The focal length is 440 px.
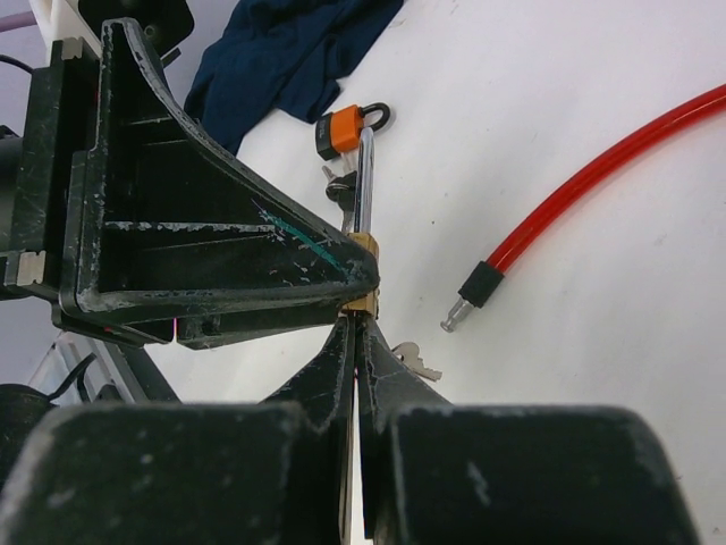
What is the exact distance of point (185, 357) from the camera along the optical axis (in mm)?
441

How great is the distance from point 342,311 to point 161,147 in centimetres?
7.8

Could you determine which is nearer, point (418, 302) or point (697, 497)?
point (697, 497)

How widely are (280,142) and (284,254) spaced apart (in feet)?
1.27

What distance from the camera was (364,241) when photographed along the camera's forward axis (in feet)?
0.47

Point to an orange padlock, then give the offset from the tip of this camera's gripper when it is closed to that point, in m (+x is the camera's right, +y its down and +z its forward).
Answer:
(338, 130), offset (-0.020, -0.148, 0.253)

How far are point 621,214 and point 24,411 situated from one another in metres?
0.45

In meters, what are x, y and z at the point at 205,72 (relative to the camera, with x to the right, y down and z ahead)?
(-0.212, -0.273, 0.595)

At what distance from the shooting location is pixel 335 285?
0.430 ft

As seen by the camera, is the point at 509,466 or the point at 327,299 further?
the point at 327,299

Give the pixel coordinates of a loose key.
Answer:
(416, 361)

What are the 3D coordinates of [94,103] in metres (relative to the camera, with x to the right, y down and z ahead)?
(-0.088, -0.056, 0.143)

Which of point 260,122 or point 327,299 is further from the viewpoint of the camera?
point 260,122

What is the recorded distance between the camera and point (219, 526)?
0.03m

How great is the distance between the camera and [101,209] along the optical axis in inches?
4.67

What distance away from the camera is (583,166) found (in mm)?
273

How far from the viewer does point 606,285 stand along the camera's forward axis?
9.38 inches

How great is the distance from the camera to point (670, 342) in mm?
211

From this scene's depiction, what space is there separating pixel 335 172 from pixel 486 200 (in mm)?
161
